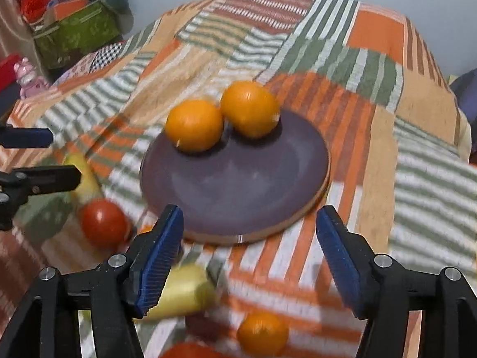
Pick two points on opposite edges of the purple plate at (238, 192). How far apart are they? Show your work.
Real size ≈ 17.8 cm
Edge pixels: (145, 199), (330, 164)
Size in pixels = √((330 - 145)² + (199 - 164)²) = 188 px
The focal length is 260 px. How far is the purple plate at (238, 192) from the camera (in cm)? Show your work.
Depth = focal length · real size / size in pixels = 260 · 17.8 / 188 = 24.6 cm
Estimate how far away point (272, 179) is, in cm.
24.3
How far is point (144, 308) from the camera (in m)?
0.061
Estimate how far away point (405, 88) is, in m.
0.338
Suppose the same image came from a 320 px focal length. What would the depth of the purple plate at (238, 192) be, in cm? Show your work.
Depth = focal length · real size / size in pixels = 320 · 17.8 / 188 = 30.3 cm
